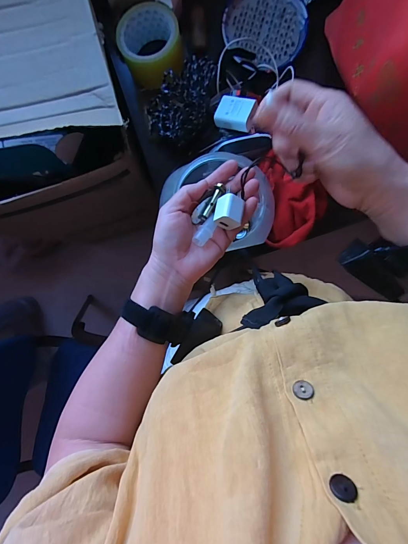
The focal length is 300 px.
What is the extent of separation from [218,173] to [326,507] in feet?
1.002

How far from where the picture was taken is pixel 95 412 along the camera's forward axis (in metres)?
0.288

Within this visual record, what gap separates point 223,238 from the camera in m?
0.351

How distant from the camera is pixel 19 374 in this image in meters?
0.751

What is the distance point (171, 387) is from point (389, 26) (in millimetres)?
487

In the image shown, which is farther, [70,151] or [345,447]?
[70,151]

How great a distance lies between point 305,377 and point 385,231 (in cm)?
17.3

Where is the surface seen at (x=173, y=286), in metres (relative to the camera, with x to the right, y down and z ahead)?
(-0.034, 0.016, 0.323)

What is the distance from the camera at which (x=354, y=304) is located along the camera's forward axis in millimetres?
225

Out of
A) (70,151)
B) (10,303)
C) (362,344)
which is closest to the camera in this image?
(362,344)

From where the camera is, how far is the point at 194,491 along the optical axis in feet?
0.555

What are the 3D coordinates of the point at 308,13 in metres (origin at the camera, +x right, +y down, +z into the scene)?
(0.179, -0.444, 0.537)

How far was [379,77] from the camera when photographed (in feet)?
1.343

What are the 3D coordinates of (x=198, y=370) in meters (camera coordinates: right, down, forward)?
(-0.004, 0.077, 0.229)

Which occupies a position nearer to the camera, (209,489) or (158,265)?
(209,489)

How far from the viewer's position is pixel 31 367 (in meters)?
0.783

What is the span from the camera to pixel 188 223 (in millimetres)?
333

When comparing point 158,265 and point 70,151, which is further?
point 70,151

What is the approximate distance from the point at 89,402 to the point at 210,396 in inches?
5.78

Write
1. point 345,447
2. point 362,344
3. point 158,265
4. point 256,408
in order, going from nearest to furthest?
point 345,447, point 256,408, point 362,344, point 158,265

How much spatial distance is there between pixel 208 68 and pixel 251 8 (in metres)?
0.153

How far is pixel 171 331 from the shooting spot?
1.033ft
